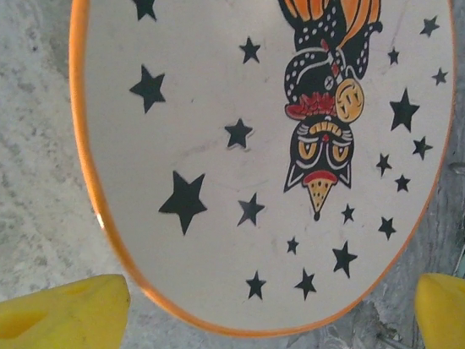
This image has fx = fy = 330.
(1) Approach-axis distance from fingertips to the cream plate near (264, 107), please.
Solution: 70 millimetres.
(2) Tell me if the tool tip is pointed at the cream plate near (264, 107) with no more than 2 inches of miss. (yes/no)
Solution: Yes.
